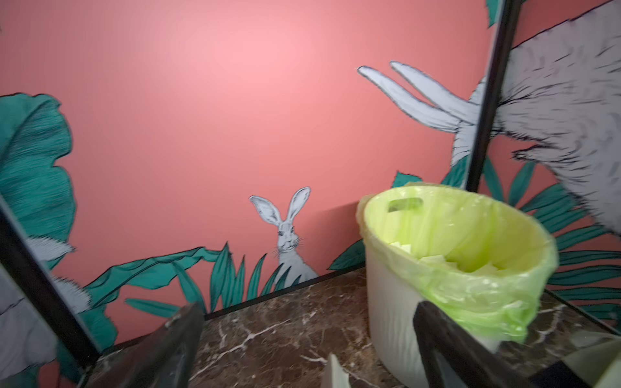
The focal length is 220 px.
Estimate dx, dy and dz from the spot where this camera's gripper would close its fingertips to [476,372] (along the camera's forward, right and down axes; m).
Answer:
(-0.033, 0.049, -0.001)

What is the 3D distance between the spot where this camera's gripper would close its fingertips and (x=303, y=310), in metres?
0.556

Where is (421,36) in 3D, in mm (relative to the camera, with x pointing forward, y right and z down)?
(571, 308, -374)

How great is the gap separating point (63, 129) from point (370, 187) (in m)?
0.707

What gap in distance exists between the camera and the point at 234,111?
48.4 cm

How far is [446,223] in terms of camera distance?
1.598ft

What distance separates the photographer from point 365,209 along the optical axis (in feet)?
1.404

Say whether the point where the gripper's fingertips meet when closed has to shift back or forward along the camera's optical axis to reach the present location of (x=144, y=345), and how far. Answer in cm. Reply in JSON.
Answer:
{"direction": "back", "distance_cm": 2.5}

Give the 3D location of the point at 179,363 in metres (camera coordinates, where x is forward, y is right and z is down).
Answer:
(0.082, -0.047, 0.062)

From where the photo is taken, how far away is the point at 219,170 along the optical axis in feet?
1.680

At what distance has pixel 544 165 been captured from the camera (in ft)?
1.922

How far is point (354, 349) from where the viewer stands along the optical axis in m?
0.489

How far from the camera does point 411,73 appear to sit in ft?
1.955

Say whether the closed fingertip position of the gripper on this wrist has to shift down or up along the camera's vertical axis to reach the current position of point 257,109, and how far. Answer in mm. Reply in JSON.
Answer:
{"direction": "up", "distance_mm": 219}

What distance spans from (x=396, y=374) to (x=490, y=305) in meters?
0.275

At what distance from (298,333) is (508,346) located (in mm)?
460

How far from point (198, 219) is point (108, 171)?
193mm

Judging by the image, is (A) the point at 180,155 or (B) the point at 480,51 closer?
(A) the point at 180,155

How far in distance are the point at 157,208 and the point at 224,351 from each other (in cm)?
34.9

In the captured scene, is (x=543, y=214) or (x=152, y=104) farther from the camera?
(x=543, y=214)

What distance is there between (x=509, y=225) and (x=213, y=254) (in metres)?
0.637

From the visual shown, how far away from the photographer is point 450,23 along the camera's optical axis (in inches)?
22.82

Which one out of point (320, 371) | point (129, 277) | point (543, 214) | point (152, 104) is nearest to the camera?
point (152, 104)

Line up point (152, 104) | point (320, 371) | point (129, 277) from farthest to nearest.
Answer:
point (129, 277)
point (320, 371)
point (152, 104)

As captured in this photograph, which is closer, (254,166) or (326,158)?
(254,166)

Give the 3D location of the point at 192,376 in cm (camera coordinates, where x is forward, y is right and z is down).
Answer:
(47.0, -24.2, 38.2)

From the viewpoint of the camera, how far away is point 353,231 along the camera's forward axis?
2.319ft
